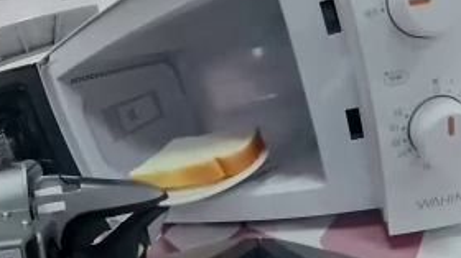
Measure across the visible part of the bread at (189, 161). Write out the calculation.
True span ≈ 12.8 cm
Edges: (137, 168), (260, 152)
Apparent span = √((260 − 137)² + (168 − 152)²) = 124 px
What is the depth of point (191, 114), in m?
0.509
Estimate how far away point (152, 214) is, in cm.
19.1
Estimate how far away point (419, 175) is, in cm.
14.4
